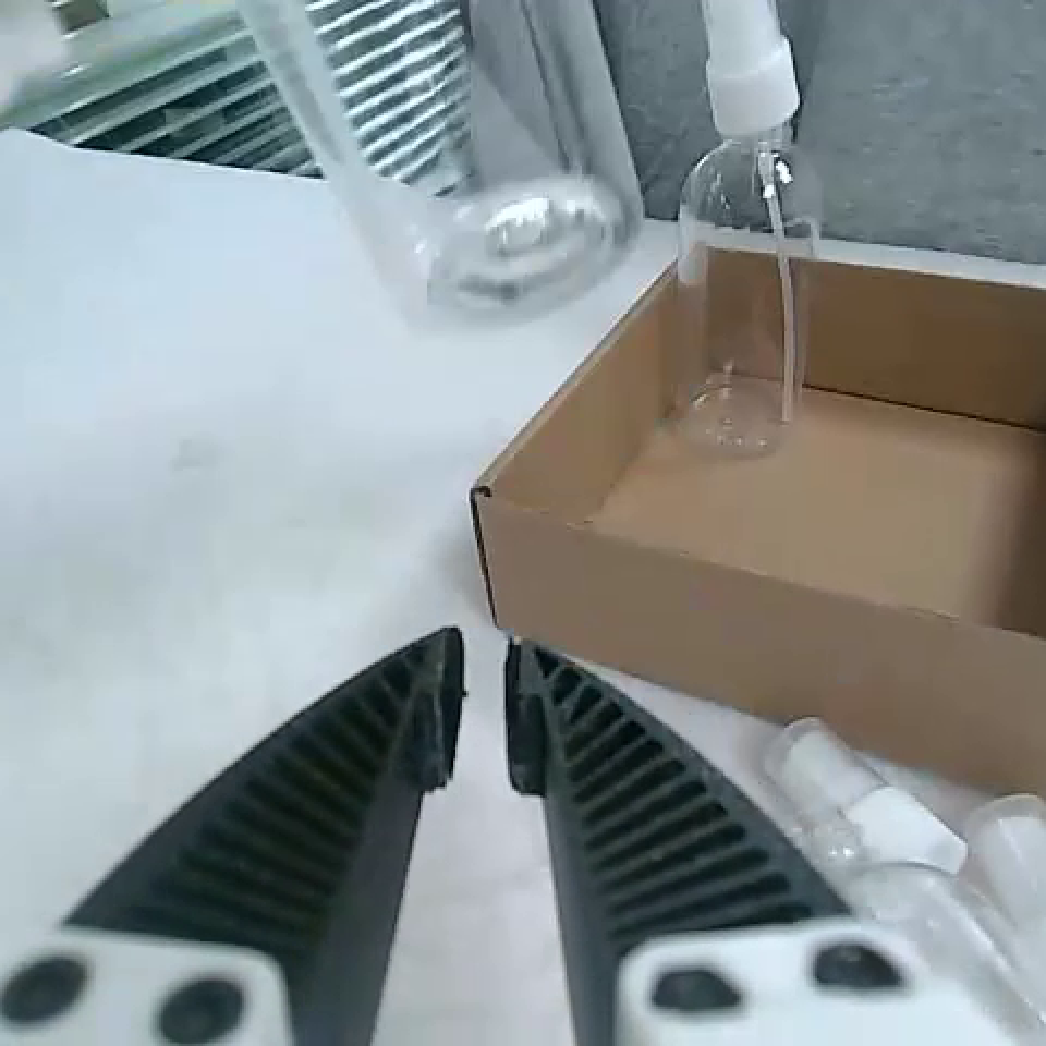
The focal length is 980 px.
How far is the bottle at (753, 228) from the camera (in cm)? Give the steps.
Real span ~ 4.0 cm
Endpoints: (681, 220), (817, 235)
Span in pixels = sqrt((817 - 681)**2 + (235 - 220)**2) = 137 px
Distance from the camera = focal length * real span / span in pixels = 980 * 4.0 / 137 = 28.6 cm
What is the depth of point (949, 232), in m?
0.41
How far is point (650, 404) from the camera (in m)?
0.33
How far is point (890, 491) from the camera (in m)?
0.30
